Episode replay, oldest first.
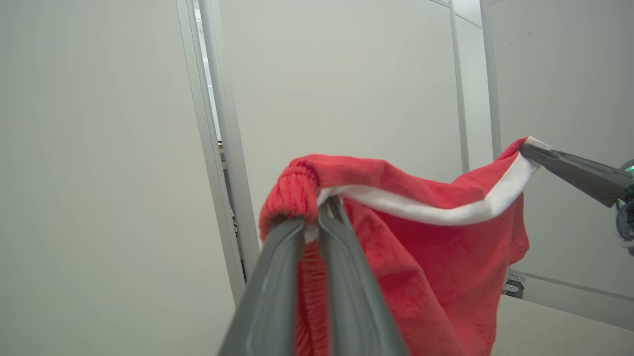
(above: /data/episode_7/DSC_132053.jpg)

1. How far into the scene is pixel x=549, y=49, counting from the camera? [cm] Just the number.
70.6
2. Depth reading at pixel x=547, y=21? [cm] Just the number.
69.0
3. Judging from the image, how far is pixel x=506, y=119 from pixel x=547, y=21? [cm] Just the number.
31.0
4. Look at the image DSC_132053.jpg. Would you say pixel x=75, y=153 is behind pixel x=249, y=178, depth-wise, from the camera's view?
No.
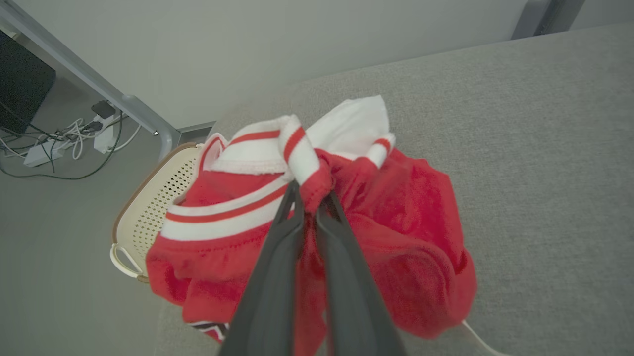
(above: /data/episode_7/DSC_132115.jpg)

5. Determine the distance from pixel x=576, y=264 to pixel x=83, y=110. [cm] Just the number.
162.7
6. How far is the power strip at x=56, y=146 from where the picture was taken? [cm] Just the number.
104.7
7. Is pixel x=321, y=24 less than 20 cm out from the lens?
No.
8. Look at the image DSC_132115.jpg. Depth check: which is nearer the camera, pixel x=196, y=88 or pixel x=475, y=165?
pixel x=475, y=165
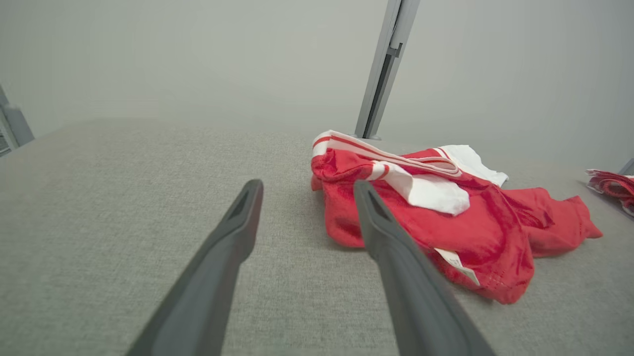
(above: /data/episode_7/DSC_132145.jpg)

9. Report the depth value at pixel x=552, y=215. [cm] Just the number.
23.5
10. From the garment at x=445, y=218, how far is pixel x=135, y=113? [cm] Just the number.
77.4
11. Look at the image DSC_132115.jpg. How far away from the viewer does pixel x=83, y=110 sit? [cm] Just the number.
110.1
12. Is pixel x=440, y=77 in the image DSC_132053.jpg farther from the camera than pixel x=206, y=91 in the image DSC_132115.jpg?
Yes.
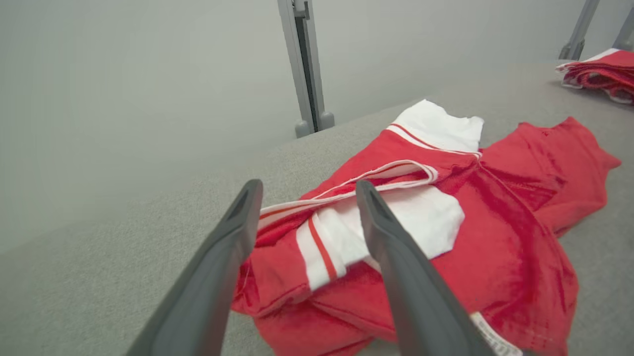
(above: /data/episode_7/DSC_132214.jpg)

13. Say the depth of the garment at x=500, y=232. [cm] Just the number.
15.4
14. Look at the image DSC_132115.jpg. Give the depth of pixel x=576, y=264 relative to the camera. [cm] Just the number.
14.1
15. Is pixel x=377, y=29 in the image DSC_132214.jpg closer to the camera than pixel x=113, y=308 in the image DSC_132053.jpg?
No.
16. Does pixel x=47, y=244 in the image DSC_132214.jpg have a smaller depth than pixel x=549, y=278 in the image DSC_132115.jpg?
No.
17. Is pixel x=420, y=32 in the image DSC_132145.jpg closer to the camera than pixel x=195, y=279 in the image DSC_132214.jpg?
No.
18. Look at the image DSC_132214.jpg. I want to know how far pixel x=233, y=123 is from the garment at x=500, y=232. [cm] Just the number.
54.5
